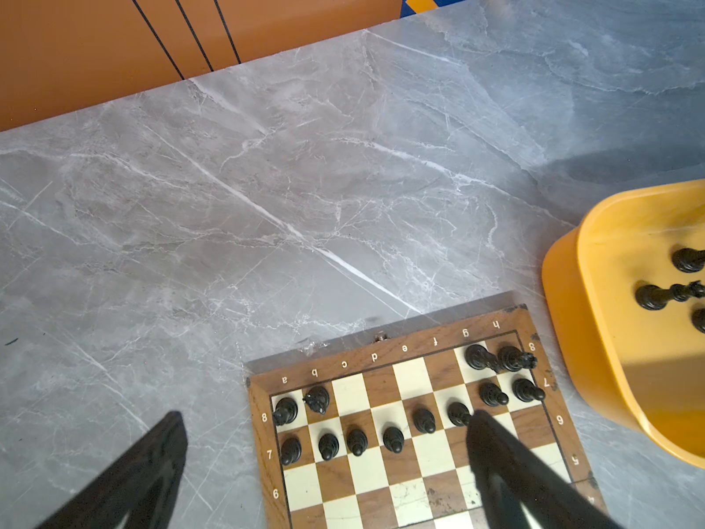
Give the vertical distance between the gripper's pointing direction and the board seen at (383, 489) in the hand-mounted camera view. I need it in mm. A rough figure will do. Say it as you would aloud.
Answer: down one hundred fifty-five millimetres
Estimate the straight-line distance from the gripper tips to the yellow tray seen at (671, 381). I need it in mm. A rough figure will do. Say it as you would aloud.
Answer: three hundred six millimetres
What forward distance along the gripper's axis separates the fingertips from the board seen at (383, 489) in mm? A rough figure will do. Say it as you would aloud.
Answer: sixty-four millimetres
Compute the lateral displacement of the board seen at (383, 489) from the center of the fingertips. I need it in mm. A rough figure will do. Say it as you would aloud.
Answer: right forty-three millimetres
